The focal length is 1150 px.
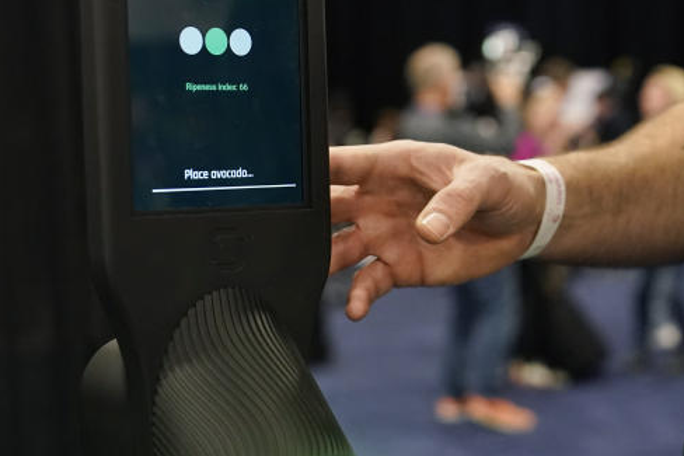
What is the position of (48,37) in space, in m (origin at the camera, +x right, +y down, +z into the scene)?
(-0.44, -0.28, 1.70)

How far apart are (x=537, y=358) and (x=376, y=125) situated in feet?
20.8

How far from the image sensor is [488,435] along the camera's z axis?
15.1 ft

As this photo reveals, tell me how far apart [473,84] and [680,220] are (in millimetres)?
5322

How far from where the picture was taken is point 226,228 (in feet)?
2.27

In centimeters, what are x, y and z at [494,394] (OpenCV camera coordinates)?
(65, 71, 496)

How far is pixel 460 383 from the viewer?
16.0ft

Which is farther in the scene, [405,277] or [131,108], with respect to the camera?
[405,277]

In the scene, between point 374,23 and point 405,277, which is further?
point 374,23

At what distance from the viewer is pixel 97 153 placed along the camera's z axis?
64 cm

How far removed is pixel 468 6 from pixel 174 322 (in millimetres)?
11422

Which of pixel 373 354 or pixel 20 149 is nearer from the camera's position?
pixel 20 149

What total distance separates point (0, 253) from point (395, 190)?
0.86 m

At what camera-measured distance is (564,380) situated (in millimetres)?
5481

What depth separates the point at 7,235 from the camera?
66.7 inches

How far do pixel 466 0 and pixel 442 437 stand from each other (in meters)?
7.85

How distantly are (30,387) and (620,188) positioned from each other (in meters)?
0.97

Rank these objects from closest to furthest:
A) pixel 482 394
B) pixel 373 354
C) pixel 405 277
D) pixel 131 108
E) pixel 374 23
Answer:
pixel 131 108 < pixel 405 277 < pixel 482 394 < pixel 373 354 < pixel 374 23

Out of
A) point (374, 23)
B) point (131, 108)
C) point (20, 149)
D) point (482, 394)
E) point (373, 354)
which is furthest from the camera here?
point (374, 23)

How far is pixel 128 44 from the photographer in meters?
0.64

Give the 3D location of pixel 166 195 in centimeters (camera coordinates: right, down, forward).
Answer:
(-10, -2, 67)

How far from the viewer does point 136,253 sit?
0.65 metres

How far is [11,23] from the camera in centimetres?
168
